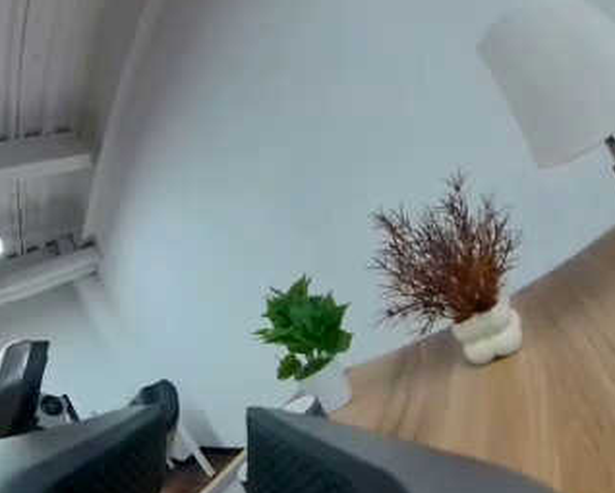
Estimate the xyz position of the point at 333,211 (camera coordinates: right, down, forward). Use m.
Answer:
(0.107, -0.139, 1.221)

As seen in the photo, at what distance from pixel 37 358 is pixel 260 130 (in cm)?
131.0

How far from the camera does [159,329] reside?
2.15m

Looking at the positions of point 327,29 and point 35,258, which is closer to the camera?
point 327,29

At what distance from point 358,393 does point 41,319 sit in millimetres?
3289

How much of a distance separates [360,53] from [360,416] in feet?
3.56

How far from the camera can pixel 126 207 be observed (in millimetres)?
1881

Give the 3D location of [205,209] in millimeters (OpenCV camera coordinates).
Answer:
(-544, -210, 1532)

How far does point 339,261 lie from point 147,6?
1.62 meters

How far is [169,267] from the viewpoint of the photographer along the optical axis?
1.83 metres

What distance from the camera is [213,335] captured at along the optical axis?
1818 mm

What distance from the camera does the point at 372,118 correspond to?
1043 millimetres

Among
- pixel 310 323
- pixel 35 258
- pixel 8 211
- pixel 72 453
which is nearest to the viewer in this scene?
pixel 72 453

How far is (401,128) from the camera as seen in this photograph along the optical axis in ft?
3.32

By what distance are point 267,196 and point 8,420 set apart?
131.7 cm

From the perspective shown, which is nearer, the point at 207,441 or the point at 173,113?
the point at 173,113

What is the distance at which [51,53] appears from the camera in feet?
3.77

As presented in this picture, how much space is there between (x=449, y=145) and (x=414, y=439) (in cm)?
87.6

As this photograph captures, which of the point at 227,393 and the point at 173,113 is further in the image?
the point at 227,393

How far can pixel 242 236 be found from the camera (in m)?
1.47

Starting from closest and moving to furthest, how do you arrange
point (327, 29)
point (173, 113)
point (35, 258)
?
point (327, 29), point (173, 113), point (35, 258)

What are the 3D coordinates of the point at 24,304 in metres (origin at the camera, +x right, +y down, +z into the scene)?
(-2.937, 0.614, 2.068)

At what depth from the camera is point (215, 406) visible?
2.07 m
